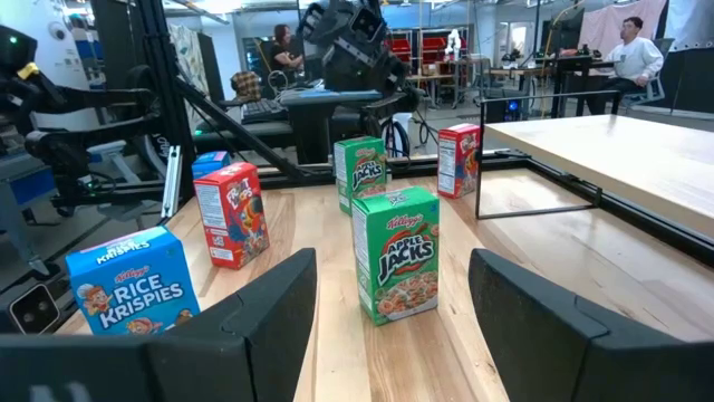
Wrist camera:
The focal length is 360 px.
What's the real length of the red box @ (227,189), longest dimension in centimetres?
12.8 centimetres.

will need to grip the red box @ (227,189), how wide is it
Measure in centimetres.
7.5 centimetres.

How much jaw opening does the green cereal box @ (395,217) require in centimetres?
7.9 centimetres.

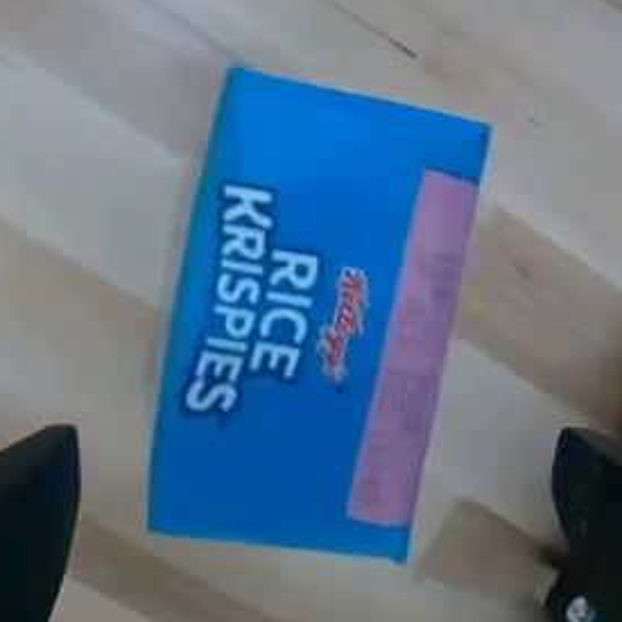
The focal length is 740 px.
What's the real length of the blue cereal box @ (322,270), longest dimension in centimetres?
6.9 centimetres.

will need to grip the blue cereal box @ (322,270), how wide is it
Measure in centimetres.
4.1 centimetres.

